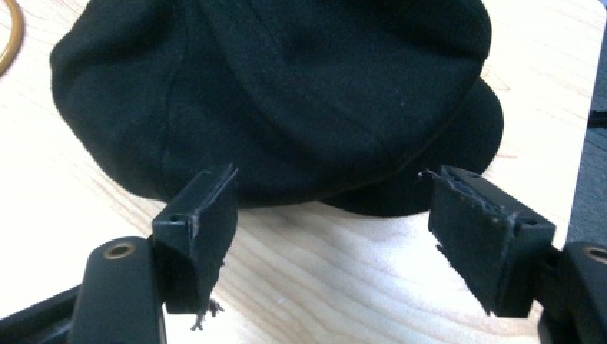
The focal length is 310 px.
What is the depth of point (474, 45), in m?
0.140
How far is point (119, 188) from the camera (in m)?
0.180
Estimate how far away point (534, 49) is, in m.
0.274
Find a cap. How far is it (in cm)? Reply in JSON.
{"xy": [287, 92], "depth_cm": 12.9}
